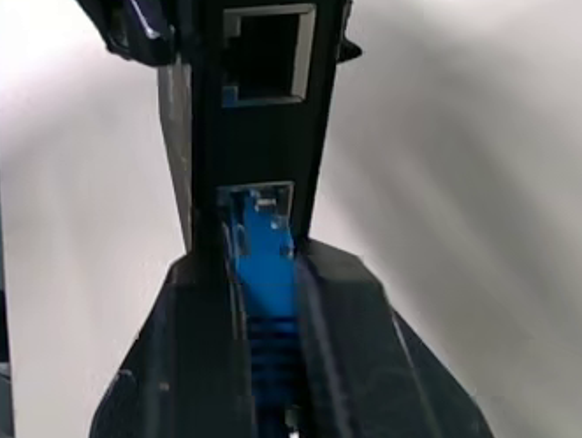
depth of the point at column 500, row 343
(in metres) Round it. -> 0.20 metres.
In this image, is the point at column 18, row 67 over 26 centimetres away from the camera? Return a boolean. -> True
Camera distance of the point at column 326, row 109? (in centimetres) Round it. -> 9 centimetres.
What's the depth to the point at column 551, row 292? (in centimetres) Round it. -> 21 centimetres.
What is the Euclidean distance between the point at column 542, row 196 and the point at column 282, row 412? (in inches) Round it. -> 7 inches.
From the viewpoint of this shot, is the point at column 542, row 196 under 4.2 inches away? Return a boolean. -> False
